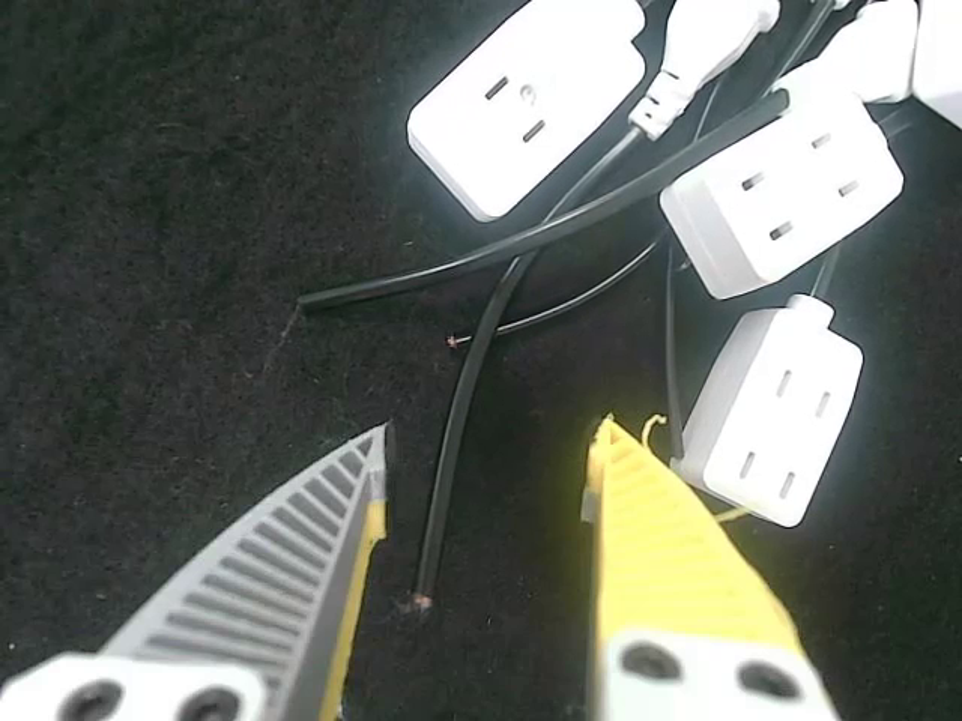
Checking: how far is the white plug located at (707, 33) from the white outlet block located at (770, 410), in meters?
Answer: 0.087 m.
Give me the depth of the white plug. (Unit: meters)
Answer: 0.157 m.
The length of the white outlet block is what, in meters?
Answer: 0.052 m.
